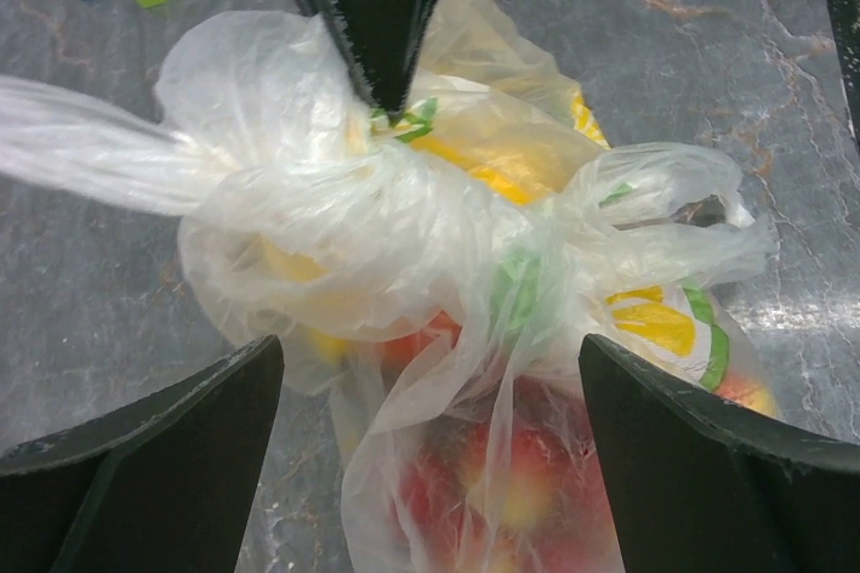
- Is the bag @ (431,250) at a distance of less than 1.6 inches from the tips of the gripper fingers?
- yes
